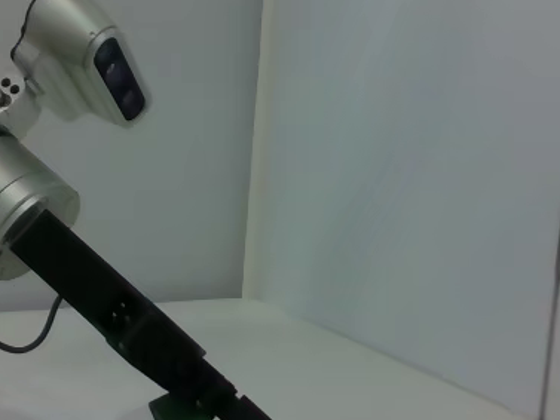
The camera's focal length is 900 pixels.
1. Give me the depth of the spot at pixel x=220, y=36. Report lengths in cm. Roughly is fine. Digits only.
91
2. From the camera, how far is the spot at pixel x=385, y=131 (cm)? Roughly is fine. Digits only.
78
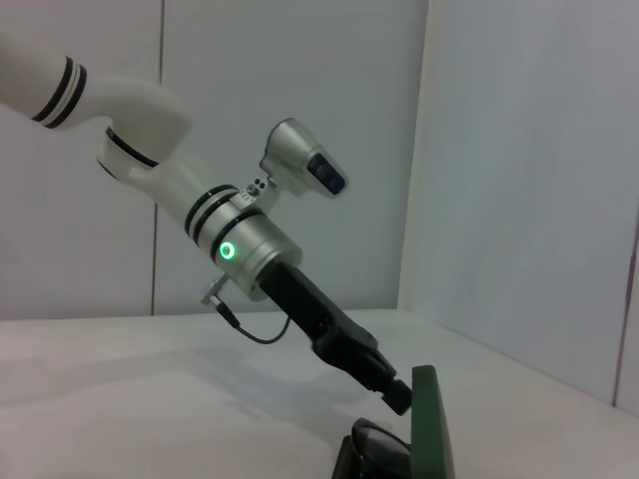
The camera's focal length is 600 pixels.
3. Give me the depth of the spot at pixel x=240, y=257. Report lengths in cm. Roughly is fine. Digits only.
45
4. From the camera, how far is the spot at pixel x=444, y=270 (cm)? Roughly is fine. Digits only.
88
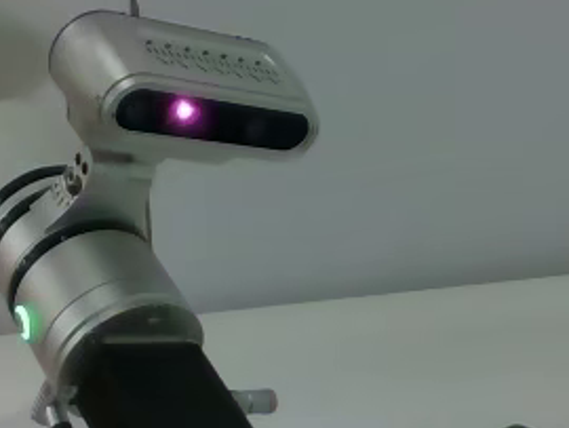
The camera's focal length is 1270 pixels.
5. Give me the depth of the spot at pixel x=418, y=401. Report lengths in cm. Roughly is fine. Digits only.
67
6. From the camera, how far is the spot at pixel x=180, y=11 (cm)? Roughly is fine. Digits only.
80
